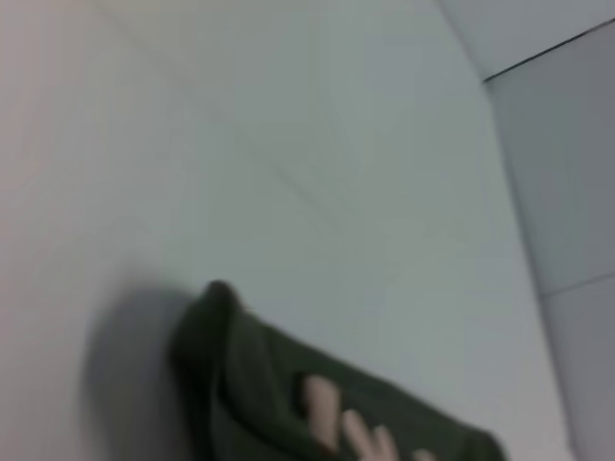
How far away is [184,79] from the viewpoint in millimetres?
345

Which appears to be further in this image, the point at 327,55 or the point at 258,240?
the point at 327,55

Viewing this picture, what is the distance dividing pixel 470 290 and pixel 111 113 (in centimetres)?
46.9

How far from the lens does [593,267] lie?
37.59 inches

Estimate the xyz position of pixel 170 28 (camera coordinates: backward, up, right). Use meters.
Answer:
(-0.350, 0.100, -0.068)

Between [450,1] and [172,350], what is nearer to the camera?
[172,350]

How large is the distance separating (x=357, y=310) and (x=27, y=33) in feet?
0.820

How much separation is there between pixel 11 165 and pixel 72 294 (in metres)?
0.046

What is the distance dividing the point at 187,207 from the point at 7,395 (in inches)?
5.01

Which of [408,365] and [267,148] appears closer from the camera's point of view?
[267,148]

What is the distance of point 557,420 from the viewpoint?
0.825 meters

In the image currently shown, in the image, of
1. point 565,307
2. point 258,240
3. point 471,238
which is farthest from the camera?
point 565,307

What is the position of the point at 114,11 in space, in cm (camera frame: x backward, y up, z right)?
(-31.3, 9.7, -8.5)

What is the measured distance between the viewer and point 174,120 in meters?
0.325

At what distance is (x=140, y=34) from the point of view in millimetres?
325

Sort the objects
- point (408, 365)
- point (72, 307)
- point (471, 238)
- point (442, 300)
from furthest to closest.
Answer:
point (471, 238) → point (442, 300) → point (408, 365) → point (72, 307)

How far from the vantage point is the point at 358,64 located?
1.996 ft

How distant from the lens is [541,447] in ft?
2.347

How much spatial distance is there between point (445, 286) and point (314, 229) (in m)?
0.233

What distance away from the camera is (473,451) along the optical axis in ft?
1.468

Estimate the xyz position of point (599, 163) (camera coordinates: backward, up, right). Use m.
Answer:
(-1.011, 0.096, 0.412)

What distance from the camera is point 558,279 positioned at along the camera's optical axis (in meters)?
0.974
